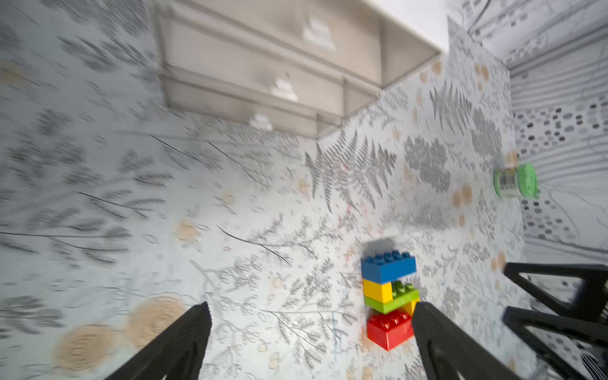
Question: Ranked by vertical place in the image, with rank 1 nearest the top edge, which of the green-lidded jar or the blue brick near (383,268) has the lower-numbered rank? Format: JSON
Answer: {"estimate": "the green-lidded jar"}

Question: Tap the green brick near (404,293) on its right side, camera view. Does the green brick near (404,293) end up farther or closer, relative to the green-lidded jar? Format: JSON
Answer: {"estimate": "farther"}

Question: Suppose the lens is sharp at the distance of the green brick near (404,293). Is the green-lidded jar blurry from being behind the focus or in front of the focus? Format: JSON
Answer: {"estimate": "behind the focus"}

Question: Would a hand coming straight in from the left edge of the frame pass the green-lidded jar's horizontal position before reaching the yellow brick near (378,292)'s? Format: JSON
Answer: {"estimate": "no"}

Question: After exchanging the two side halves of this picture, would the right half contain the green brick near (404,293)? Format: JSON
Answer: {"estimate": "no"}

